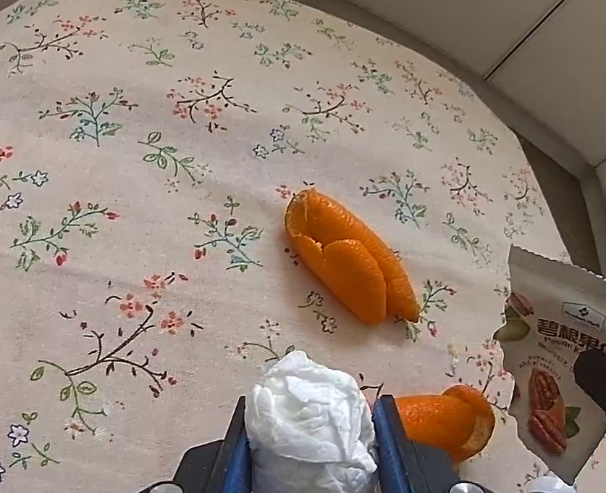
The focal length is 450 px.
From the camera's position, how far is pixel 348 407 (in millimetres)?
99

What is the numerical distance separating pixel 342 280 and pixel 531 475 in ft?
0.585

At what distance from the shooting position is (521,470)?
0.747ft

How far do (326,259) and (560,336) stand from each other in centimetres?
11.8

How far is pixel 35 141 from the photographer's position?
0.208 meters

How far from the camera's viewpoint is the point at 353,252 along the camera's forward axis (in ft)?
0.712

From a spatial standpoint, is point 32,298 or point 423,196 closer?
point 32,298

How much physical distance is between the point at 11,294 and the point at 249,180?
14.1 centimetres

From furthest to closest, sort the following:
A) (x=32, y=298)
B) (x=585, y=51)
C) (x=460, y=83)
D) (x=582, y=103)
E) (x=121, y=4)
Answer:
(x=582, y=103) → (x=585, y=51) → (x=460, y=83) → (x=121, y=4) → (x=32, y=298)

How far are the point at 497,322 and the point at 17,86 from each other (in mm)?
346

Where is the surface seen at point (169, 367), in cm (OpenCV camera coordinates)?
(-5.8, 5.1, 18.2)

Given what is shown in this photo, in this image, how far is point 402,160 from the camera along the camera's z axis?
315 millimetres

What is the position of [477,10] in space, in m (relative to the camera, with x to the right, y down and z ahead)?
(0.349, -0.497, 0.779)

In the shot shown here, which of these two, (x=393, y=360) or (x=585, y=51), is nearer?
(x=393, y=360)

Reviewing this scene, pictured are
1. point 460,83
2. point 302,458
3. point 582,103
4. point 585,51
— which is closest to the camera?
point 302,458

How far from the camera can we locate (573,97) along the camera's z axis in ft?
2.848

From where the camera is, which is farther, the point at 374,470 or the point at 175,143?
the point at 175,143

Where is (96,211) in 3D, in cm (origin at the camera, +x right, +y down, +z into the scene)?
(-10.1, -1.9, 20.4)

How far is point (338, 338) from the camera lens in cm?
22.3

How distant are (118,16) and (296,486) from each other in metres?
0.331

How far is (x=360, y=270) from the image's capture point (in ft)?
0.713

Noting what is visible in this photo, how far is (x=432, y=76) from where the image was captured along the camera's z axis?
1.353 feet

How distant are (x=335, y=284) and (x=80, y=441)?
13.9 centimetres
